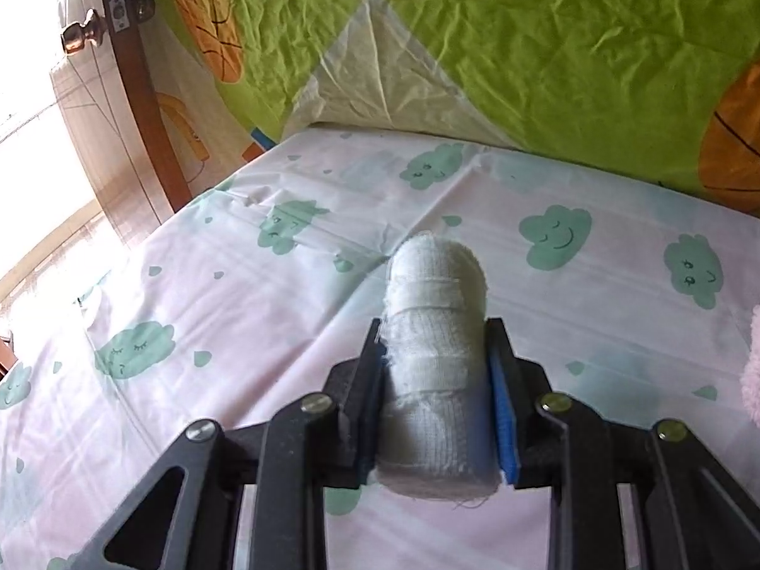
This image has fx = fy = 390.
I'm curious how wide the white gauze roll is.
(A) 2.1 in
(B) 1.0 in
(B)
Measure the sheet seen at (231, 315) to the white gauze roll seen at (434, 443), straight line.
(A) 10.7 in
(B) 6.7 in
(C) 16.9 in
(B)
